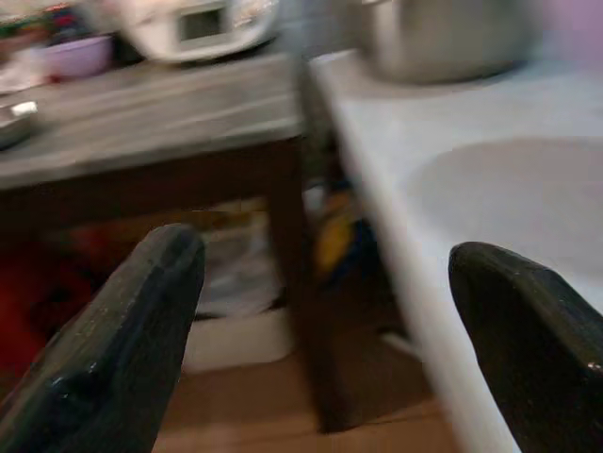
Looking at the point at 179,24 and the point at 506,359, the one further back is the point at 179,24.
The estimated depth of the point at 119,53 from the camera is 882 millimetres.
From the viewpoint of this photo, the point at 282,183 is 453 millimetres away.
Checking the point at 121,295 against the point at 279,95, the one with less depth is the point at 121,295.
